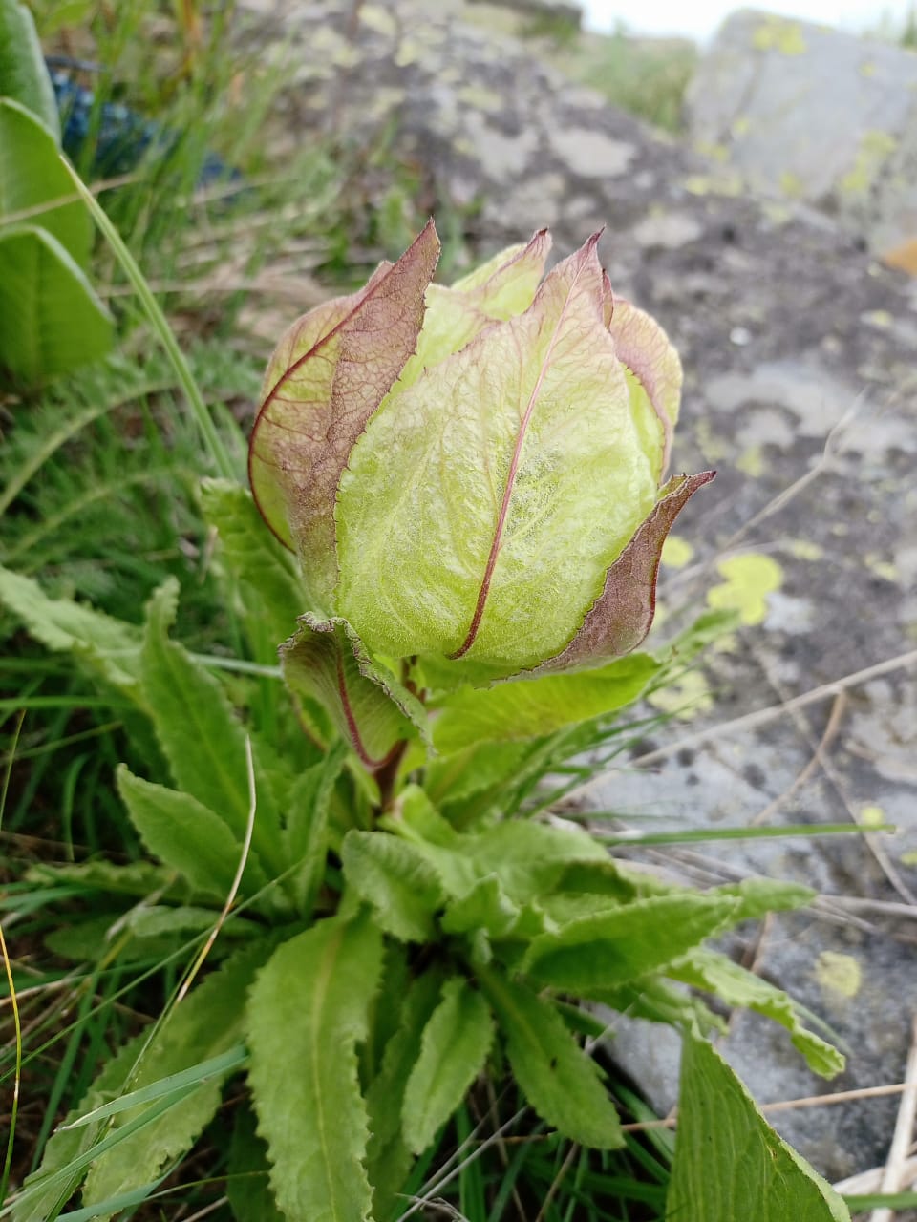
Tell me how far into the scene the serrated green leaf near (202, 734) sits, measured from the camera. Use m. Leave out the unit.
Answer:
0.367
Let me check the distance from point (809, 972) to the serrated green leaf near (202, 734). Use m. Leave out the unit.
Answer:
0.188
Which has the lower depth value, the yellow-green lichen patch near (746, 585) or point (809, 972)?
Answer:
point (809, 972)
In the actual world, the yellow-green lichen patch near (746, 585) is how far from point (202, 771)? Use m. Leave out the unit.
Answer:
0.233
